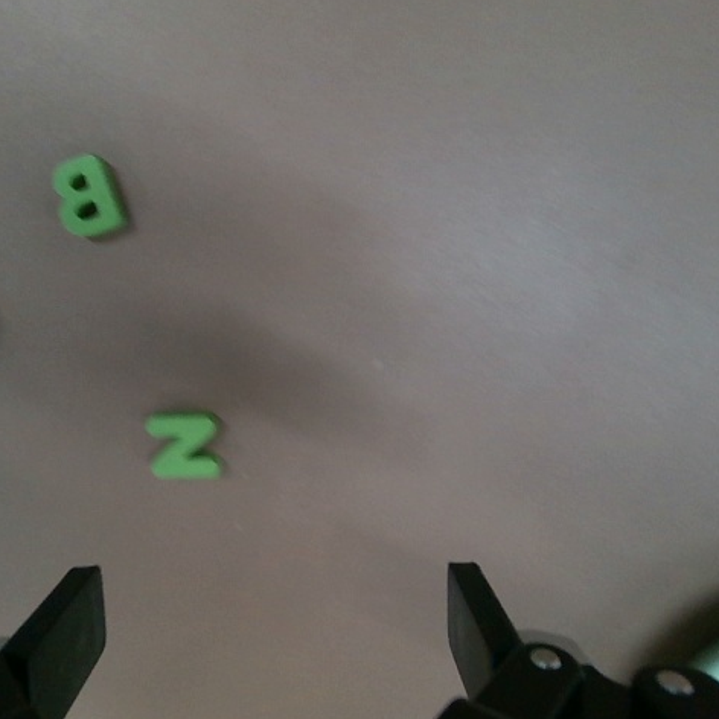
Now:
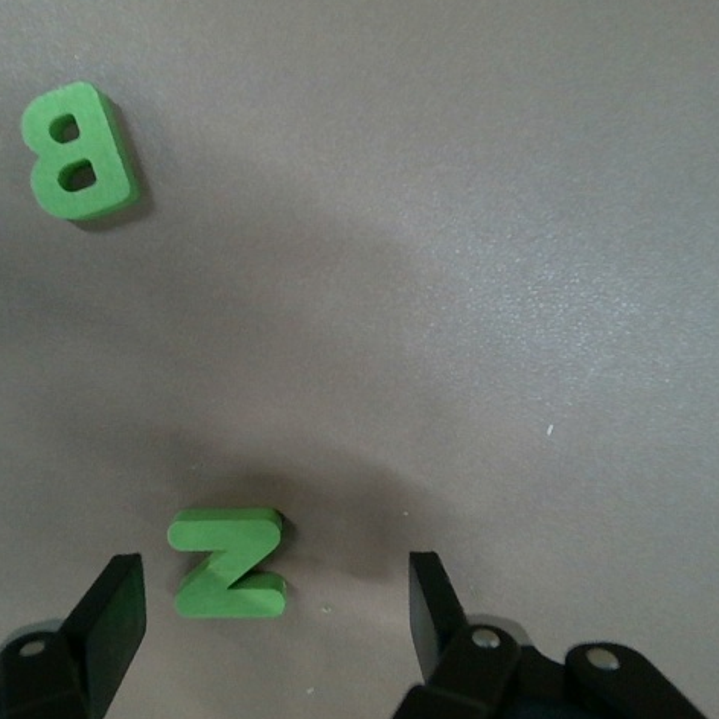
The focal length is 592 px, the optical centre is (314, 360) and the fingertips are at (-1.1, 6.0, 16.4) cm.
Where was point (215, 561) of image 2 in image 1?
[176, 444]
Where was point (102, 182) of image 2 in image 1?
[103, 214]
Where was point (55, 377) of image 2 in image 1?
[77, 331]
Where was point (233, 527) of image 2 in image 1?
[187, 423]
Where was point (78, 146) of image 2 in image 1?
[87, 193]
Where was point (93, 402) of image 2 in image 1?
[101, 346]
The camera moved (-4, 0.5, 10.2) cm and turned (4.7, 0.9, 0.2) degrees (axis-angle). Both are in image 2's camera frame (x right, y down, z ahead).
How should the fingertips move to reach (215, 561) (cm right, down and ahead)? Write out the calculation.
Same point in image 1: (176, 444)
Lens distortion: small
Corrected for the turn = (176, 444) rotated by (-4.7, -0.9, -0.2) degrees = (164, 495)
Disparity in y = 495 - 561 = -66 px
Pixels from centre = 495 - 360 = 135 px
Depth = (focal length · move down - pixels from centre · move ahead) / disparity = (592 · 0.5 - 135 · 10.2) / (-66) = (296 - 1377) / (-66) = -1081 / (-66) = 16.4 cm
Right of the camera = (x - centre x) · depth / focal length = (215 - 314) · 16.4 / 592 = -2.7 cm
Down from the camera = (y - centre y) · depth / focal length = (561 - 360) · 16.4 / 592 = 5.6 cm
From the fingertips = (right, down, depth) - fingertips = (-2.7, 5.6, 16.4) - (-1.1, 6.0, 16.4) = (-1.6, -0.4, 0.0) cm
If I closed now, would that point be between the fingertips? yes
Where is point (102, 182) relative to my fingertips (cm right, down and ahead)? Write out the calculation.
Same point in image 1: (103, 214)
Lens distortion: small
Corrected for the turn = (103, 214) rotated by (-4.7, -0.9, -0.2) degrees = (96, 265)
Disparity in y = 265 - 182 = 83 px
Pixels from centre = 265 - 360 = -95 px
Depth = (focal length · move down - pixels from centre · move ahead) / disparity = (592 · 0.5 - (-95) · 10.2) / 83 = (296 - (-969)) / 83 = 1265 / 83 = 15.2 cm
Right of the camera = (x - centre x) · depth / focal length = (102 - 314) · 15.2 / 592 = -5.4 cm
Down from the camera = (y - centre y) · depth / focal length = (182 - 360) · 15.2 / 592 = -4.6 cm
From the fingertips = (right, down, depth) - fingertips = (-5.4, -4.6, 15.2) - (-1.1, 6.0, 16.4) = (-4.3, -10.6, -1.2) cm
If I closed now, would that point be between the fingertips? no
